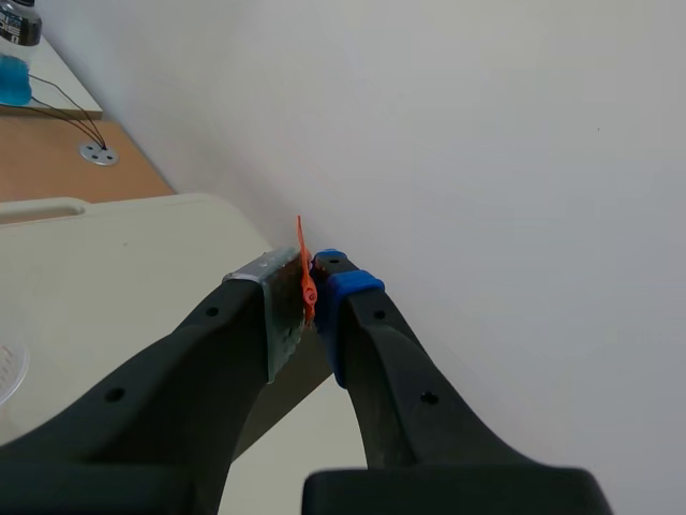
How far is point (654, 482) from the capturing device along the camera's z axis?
589 millimetres

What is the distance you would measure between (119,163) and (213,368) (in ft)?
3.33

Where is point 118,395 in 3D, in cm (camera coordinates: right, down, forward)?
(-3.6, 2.2, 6.5)

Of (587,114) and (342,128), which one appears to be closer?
(587,114)

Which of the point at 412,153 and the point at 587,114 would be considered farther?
the point at 412,153

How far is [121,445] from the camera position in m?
0.06

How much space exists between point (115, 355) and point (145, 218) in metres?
0.21

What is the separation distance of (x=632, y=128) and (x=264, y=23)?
1.957 feet

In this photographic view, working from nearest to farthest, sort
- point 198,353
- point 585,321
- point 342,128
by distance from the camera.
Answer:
point 198,353
point 585,321
point 342,128

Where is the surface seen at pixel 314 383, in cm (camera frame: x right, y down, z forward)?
(-4.4, 16.3, 53.1)

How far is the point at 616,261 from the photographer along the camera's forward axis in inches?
21.42

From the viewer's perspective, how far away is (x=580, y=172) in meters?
0.54

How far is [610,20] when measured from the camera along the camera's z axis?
1.584ft

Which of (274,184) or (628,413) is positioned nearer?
(628,413)

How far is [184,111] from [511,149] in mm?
667

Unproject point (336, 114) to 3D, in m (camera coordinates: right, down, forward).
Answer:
(-0.023, -0.234, 0.700)

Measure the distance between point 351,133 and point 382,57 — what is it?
125 mm

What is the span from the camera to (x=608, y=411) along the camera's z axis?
0.60 metres

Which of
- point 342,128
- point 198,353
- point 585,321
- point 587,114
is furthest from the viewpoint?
point 342,128

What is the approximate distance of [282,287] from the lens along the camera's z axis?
0.11m

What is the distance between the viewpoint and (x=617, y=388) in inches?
22.94

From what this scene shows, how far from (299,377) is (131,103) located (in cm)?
80.6

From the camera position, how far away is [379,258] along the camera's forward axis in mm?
728
